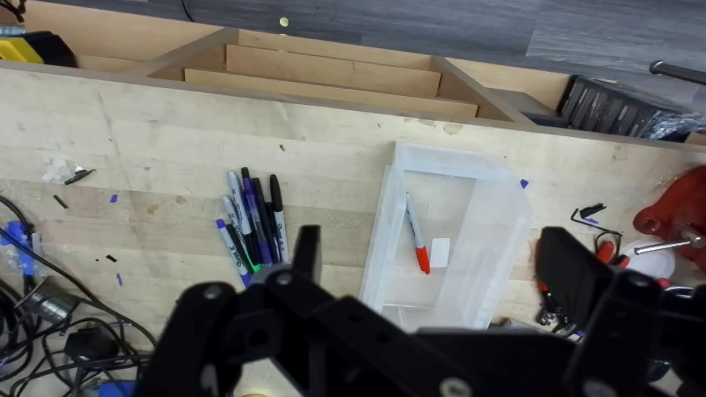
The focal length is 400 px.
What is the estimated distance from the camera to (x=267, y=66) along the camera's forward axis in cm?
104.3

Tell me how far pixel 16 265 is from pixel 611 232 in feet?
2.692

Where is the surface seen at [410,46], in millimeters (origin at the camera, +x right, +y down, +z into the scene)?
(182, -515, 1357)

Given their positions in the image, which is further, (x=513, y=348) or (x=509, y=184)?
(x=509, y=184)

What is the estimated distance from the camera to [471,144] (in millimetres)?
507

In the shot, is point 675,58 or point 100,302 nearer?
point 100,302

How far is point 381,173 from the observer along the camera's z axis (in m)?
0.520

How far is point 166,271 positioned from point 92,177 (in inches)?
6.29

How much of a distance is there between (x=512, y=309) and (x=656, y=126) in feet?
2.067

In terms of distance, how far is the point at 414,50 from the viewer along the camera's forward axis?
1.365 metres

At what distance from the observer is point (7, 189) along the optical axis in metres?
0.506

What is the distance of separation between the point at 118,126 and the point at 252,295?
453mm

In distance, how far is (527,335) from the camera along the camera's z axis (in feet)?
0.315

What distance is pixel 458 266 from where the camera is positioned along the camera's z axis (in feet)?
1.894

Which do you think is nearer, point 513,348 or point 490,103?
point 513,348

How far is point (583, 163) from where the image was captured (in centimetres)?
52.6

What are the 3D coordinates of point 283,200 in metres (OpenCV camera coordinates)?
(-0.095, 0.002, 0.532)
